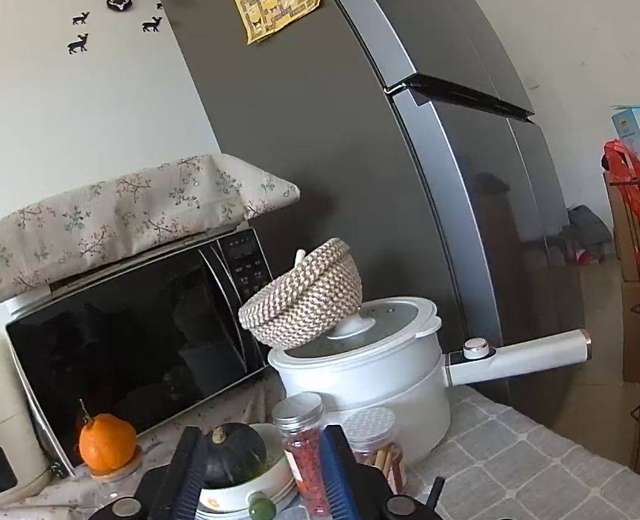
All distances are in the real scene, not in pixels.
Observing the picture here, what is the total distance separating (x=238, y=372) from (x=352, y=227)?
350 mm

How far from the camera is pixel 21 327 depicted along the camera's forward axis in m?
0.388

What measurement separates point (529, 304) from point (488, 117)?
395 millimetres

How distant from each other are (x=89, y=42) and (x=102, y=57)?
8.6 centimetres

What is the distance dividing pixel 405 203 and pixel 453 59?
34.6 centimetres

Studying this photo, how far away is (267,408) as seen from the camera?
64.5cm

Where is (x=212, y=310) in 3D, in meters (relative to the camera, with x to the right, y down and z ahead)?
(-0.175, 0.081, 0.589)

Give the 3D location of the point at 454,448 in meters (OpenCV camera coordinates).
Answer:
(0.184, 0.233, 0.420)

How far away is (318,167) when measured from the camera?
0.749 m

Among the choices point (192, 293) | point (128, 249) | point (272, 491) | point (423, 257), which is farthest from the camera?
point (423, 257)

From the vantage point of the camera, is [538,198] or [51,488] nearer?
[51,488]

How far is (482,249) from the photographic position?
1.803ft

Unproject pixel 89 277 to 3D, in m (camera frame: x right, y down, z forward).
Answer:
(-0.331, 0.012, 0.470)

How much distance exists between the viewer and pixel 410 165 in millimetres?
600

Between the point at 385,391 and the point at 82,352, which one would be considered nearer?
the point at 385,391

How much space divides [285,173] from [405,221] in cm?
31.6

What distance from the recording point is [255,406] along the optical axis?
0.633 meters

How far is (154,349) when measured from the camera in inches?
20.34

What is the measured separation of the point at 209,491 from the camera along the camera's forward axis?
1.181 feet

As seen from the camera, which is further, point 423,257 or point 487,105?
point 487,105

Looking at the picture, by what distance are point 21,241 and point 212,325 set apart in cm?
33.4

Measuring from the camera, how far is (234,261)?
618 mm

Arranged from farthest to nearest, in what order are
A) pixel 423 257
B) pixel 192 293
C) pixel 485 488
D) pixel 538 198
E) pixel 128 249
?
pixel 538 198, pixel 423 257, pixel 192 293, pixel 128 249, pixel 485 488
